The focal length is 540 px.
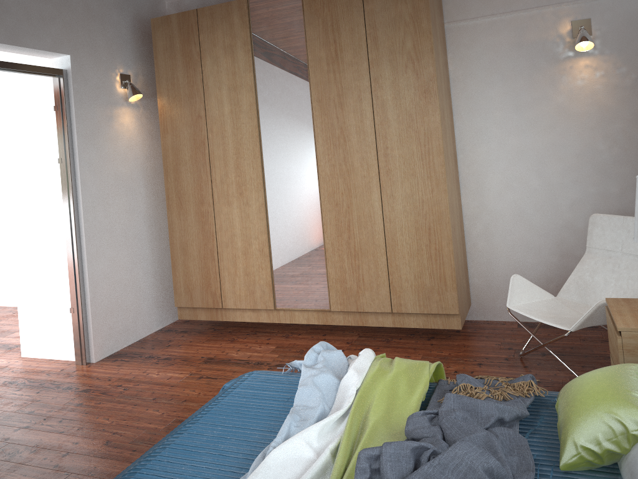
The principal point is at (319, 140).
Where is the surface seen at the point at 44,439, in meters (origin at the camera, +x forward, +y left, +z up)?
(2.78, 1.40, -1.53)

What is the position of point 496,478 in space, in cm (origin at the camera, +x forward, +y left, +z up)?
(139, -46, -86)

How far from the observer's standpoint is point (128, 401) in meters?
3.15

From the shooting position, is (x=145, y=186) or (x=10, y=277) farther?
(x=10, y=277)

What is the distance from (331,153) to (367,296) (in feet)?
3.30

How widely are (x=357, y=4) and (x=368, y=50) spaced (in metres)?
0.33

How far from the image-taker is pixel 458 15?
402 centimetres

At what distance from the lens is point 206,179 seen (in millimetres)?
4156

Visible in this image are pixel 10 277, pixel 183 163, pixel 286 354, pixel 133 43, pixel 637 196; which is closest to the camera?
pixel 637 196

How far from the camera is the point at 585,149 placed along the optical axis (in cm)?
372

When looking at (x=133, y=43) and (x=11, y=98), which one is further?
(x=133, y=43)

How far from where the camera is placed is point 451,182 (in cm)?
366

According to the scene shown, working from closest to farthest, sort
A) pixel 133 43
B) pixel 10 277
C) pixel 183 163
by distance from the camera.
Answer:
pixel 183 163 < pixel 133 43 < pixel 10 277

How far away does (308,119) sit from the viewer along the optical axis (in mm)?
3848

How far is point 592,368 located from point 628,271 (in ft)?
1.89

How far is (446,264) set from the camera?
349 cm

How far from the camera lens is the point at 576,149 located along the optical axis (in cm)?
374

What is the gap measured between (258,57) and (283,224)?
124 centimetres

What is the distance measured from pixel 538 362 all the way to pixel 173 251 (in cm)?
270

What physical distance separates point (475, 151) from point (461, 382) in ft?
7.09

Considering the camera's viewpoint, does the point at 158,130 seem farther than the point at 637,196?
Yes

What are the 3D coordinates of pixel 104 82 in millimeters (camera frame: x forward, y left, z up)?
(4177, 1644, 451)

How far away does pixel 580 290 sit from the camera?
10.8 ft
